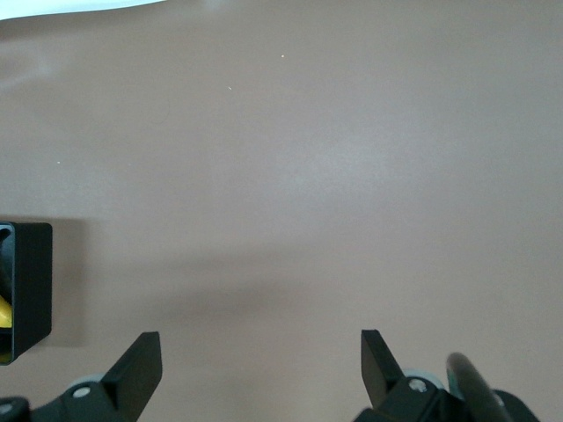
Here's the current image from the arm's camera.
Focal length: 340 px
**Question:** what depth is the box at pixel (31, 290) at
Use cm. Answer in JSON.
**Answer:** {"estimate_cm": 59.6}

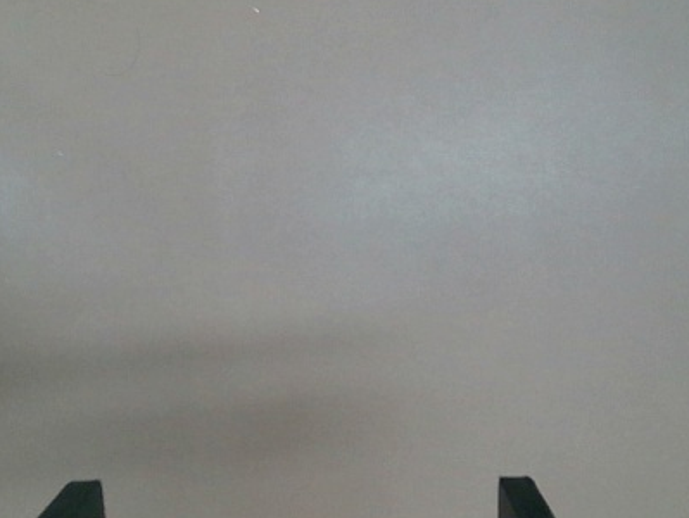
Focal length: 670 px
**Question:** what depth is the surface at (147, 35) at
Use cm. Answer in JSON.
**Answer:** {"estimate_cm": 65.3}

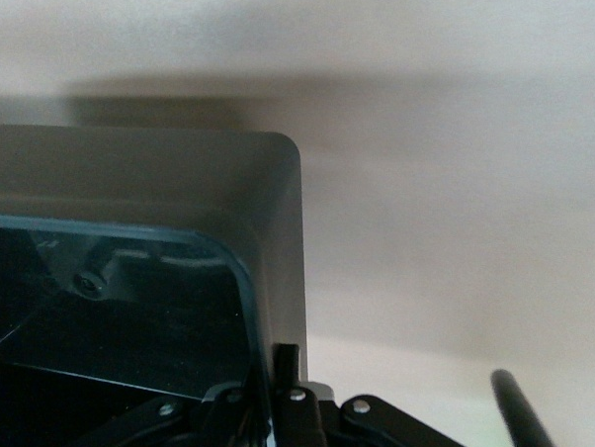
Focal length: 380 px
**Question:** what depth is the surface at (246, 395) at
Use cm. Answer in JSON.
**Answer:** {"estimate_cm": 11.9}

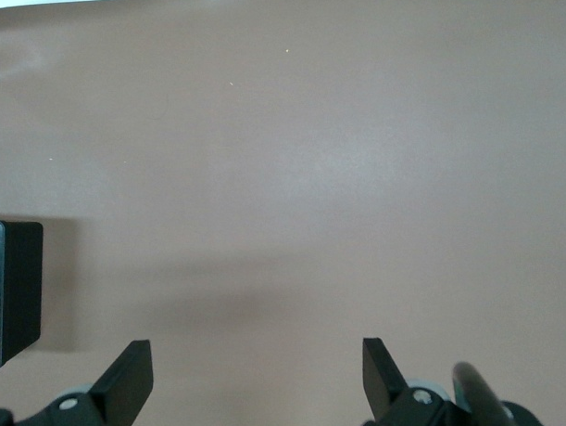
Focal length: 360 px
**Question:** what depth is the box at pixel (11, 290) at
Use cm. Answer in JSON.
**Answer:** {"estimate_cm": 57.1}

